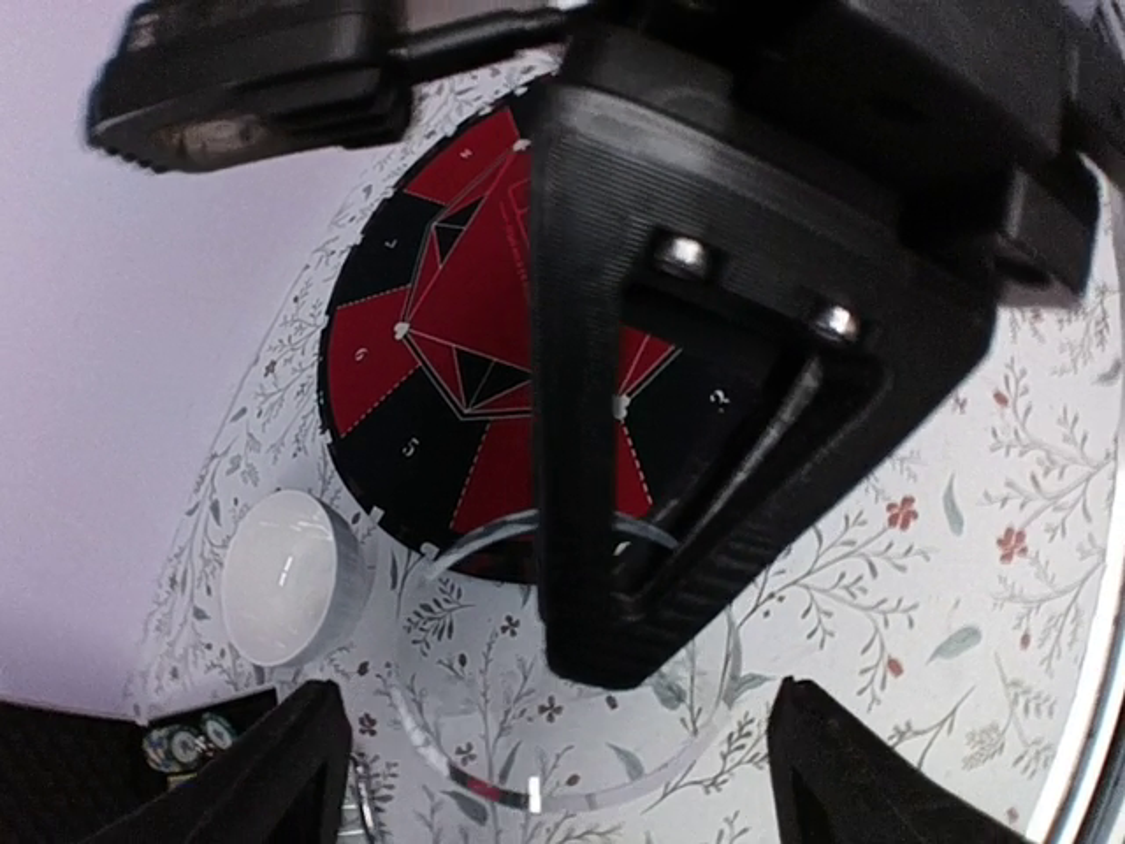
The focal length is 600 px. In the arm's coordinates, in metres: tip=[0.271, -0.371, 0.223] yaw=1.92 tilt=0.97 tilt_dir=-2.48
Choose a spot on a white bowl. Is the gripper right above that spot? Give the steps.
White bowl: pixel (292, 574)
Going straight down, the gripper lands at: (735, 688)
Error right in the picture ≈ -0.290 m
Error up in the picture ≈ 0.072 m
Picture right, in the arm's axes = (cos(yaw), sin(yaw)) = (cos(1.92), sin(1.92)) = (-0.342, 0.940)
Picture up, in the arm's axes = (-sin(yaw), cos(yaw)) = (-0.940, -0.342)
Move = error right × picture right + error up × picture up = -0.290 × (-0.342, 0.940) + 0.072 × (-0.940, -0.342) = (0.032, -0.297) m
New position = tip + move = (0.271, -0.371) + (0.032, -0.297) = (0.303, -0.668) m
Length of the move = √(0.032² + (-0.297)²) = 0.299 m
Lined up (within 0.02 m)? 0.299 ≥ 0.02, so no
